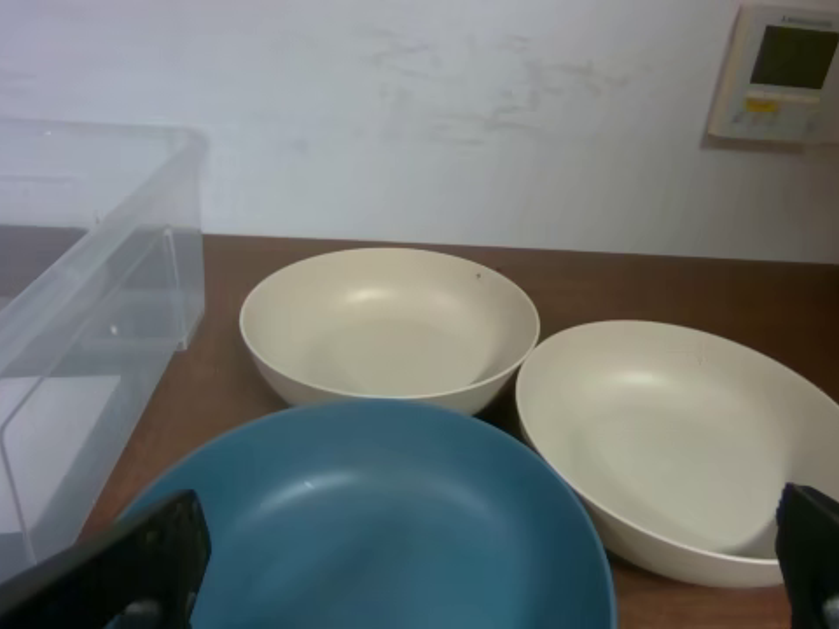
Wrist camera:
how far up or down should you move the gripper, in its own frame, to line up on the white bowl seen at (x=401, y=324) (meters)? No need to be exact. down 0.13
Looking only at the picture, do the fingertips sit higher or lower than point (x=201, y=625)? higher
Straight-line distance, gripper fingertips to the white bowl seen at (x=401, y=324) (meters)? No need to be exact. 0.38
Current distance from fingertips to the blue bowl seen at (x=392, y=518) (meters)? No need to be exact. 0.21
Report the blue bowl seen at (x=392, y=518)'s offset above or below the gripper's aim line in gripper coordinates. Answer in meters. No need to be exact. down 0.14
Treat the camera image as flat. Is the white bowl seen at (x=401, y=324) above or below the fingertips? above
